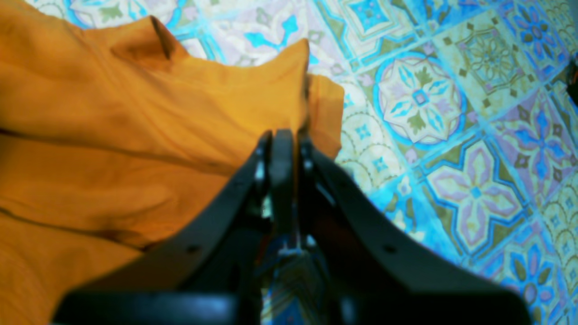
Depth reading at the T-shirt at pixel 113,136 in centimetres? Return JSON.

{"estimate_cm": 14}

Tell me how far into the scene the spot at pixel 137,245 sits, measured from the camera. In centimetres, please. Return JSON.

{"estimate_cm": 14}

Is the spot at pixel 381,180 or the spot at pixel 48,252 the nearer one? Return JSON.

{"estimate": "spot at pixel 48,252"}

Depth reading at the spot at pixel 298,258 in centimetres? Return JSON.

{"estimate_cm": 17}

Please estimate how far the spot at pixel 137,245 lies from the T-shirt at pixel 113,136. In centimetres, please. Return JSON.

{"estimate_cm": 6}

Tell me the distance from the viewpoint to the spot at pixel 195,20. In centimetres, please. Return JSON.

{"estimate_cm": 19}

